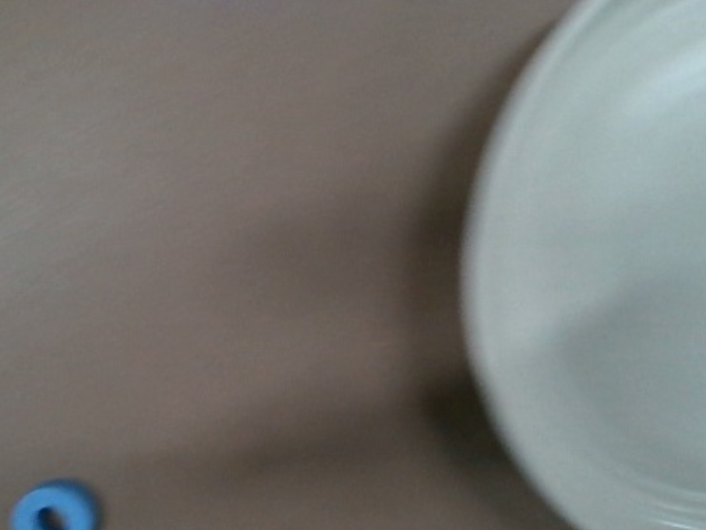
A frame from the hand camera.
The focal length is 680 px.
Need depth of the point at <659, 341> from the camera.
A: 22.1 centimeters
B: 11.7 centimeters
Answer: A
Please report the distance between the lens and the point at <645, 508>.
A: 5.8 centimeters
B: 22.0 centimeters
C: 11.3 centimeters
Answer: B
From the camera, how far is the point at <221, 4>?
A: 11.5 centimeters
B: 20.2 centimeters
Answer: B
